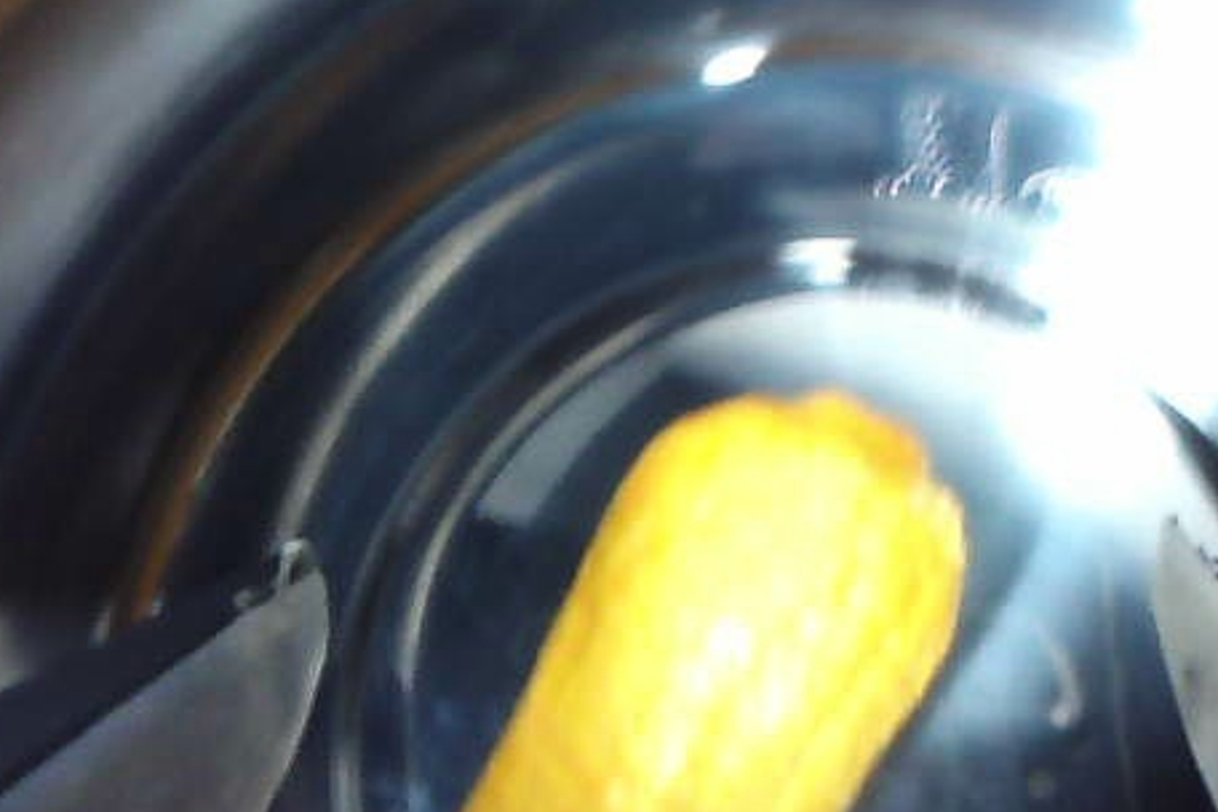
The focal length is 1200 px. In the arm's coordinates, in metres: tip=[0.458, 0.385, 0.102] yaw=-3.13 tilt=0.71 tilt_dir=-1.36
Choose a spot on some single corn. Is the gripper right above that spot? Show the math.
Single corn: pixel (717, 701)
Going straight down, the gripper lands at: (749, 578)
Offset right in the image: about -0.002 m
Offset up in the image: about -0.013 m
Image right, in the arm's axes = (cos(yaw), sin(yaw)) = (cos(-3.13), sin(-3.13)) = (-1.000, -0.012)
Image up, in the arm's axes = (-sin(yaw), cos(yaw)) = (0.012, -1.000)
Move = offset right * image right + offset up * image up = -0.002 * (-1.000, -0.012) + (-0.013) * (0.012, -1.000) = (0.002, 0.013) m
New position = tip + move = (0.458, 0.385) + (0.002, 0.013) = (0.460, 0.398) m
Distance to move = sqrt(0.002^2 + 0.013^2) = 0.013 m
Lined up (within 0.02 m)? 0.013 < 0.02, so yes
